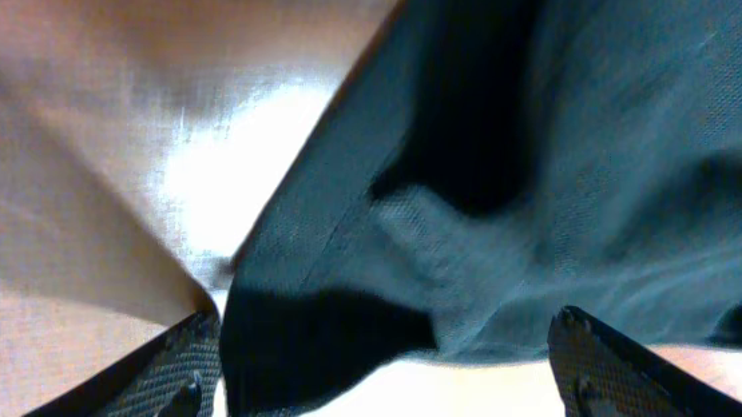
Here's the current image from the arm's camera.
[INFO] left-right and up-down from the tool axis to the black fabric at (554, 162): right by 36 mm and up by 34 mm
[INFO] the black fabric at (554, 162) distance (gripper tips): 52 mm
